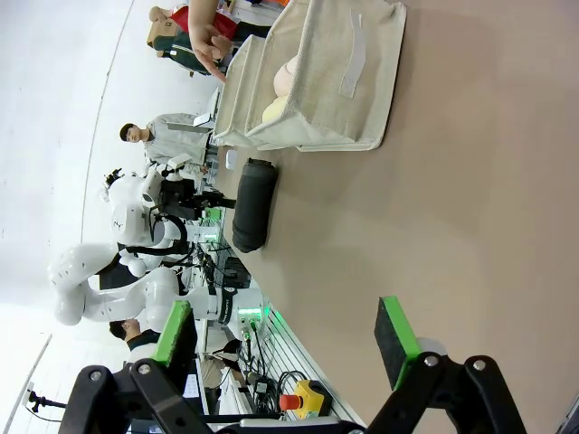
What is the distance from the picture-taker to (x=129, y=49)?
12.404 feet

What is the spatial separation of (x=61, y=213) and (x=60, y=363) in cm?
201.6

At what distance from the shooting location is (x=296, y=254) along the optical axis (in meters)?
0.585

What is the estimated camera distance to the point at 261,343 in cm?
108.9

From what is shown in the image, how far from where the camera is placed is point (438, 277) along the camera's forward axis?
0.935 feet

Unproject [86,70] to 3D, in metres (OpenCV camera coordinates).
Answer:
(-2.799, -2.093, 3.547)

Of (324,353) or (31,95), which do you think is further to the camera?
(31,95)

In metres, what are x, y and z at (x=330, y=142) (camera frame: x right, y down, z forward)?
(0.055, -0.112, 0.442)

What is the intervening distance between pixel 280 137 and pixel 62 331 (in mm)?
4493

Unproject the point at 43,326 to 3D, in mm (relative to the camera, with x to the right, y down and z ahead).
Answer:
(-3304, 1385, 3361)

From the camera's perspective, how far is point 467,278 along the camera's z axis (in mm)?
254

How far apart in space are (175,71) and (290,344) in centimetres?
447.8

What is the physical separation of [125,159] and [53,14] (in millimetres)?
2571

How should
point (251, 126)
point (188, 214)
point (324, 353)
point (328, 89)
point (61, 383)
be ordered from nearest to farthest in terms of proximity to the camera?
point (328, 89), point (324, 353), point (251, 126), point (188, 214), point (61, 383)

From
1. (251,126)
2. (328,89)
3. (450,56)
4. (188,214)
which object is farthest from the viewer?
(188,214)

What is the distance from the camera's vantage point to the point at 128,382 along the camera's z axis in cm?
9.8

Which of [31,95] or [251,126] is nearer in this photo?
[251,126]

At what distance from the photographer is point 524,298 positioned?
198 mm

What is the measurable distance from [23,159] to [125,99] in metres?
1.695

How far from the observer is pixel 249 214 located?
28.25 inches

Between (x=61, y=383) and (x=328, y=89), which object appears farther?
(x=61, y=383)

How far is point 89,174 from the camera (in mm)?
3863

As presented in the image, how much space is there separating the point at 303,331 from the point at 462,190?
1.146 ft
